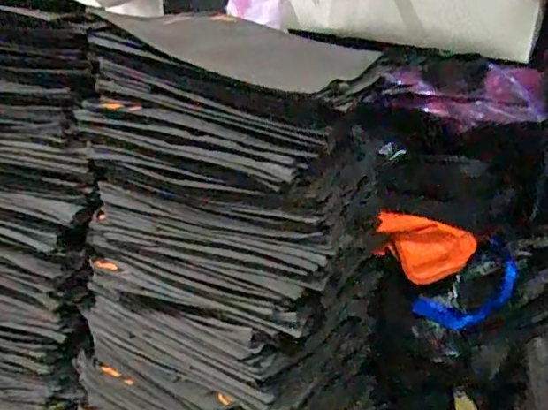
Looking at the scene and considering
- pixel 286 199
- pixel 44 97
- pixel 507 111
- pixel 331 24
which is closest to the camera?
pixel 286 199

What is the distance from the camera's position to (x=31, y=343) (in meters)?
0.76

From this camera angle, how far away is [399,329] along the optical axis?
929mm

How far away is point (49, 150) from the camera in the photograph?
0.64 meters

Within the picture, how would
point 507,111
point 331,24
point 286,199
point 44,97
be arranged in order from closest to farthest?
point 286,199, point 44,97, point 507,111, point 331,24

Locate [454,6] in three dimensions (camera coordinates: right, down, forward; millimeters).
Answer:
(255, -280, 776)

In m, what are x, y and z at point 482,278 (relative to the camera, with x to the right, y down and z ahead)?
(0.340, 0.120, 0.897)

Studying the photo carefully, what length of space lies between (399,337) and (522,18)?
0.53 meters

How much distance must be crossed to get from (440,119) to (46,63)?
0.53 m

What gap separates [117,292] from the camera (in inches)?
26.40

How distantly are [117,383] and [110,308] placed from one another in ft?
0.36

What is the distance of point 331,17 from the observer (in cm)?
84.2

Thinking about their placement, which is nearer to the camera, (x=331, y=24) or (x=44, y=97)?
(x=44, y=97)

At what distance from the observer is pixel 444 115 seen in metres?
0.80

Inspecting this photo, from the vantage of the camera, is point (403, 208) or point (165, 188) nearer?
point (165, 188)

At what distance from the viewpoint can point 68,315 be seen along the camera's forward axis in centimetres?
72.2

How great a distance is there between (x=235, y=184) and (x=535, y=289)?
1.811 feet

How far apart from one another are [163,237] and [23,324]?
0.29 metres

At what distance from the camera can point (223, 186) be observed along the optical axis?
58.5cm

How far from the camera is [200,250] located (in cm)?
60.3

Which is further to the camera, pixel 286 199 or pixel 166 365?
pixel 166 365

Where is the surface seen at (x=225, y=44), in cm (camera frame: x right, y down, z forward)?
(-5.8, -19.2, 65.7)

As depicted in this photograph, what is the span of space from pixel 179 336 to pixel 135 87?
0.29m
